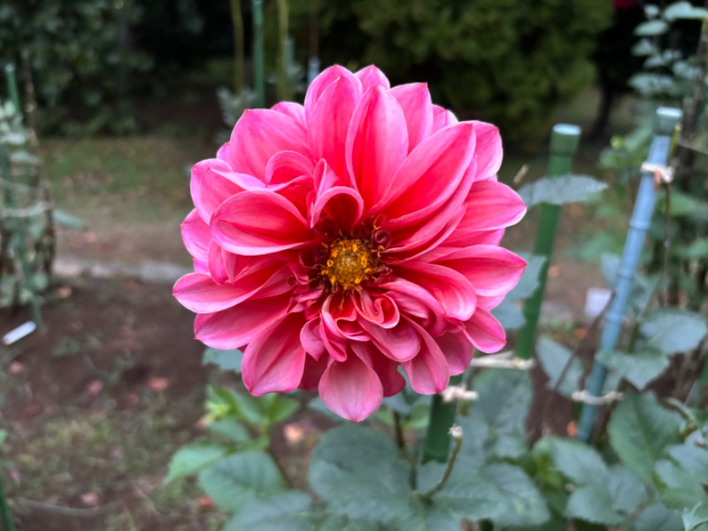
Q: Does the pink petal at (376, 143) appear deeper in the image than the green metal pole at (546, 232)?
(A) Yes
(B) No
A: B
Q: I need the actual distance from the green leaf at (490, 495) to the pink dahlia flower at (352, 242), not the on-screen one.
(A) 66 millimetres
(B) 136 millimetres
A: B
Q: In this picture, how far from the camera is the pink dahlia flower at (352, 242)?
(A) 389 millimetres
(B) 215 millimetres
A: A
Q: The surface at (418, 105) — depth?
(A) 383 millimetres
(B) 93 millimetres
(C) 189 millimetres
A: A
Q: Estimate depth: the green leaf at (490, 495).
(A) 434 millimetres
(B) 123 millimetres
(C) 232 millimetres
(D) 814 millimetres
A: A
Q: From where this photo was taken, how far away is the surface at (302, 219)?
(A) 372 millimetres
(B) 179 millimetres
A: A
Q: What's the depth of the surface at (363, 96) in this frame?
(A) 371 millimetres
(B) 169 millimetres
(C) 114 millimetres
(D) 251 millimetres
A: A
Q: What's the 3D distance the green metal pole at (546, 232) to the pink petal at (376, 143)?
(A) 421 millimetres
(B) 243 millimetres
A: B
